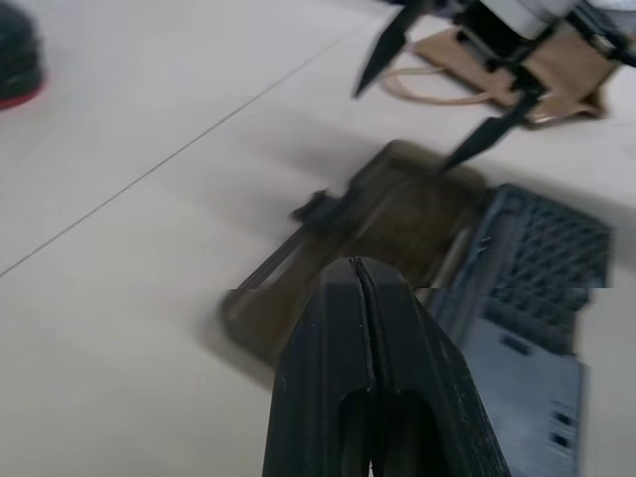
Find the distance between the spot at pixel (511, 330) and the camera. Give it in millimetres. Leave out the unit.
191
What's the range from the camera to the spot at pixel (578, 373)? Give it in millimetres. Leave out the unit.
180
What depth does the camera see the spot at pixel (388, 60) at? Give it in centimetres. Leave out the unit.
26.0
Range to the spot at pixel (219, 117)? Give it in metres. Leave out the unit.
0.312
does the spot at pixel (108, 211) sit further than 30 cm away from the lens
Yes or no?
no
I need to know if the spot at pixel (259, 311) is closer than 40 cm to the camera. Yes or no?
yes
